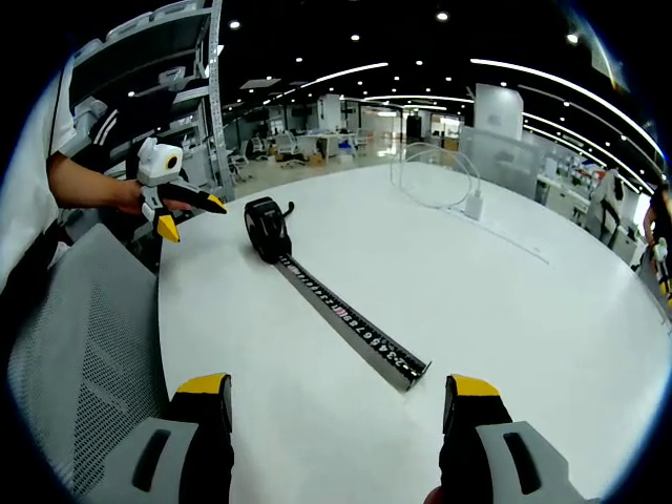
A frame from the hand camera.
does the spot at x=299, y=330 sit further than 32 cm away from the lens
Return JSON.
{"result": false}

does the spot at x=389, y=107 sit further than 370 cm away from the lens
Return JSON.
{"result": true}

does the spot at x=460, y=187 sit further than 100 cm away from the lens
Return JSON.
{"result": false}

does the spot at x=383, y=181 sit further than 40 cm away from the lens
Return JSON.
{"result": true}

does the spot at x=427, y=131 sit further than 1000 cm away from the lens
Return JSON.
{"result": false}

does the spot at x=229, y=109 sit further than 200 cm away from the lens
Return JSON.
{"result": true}

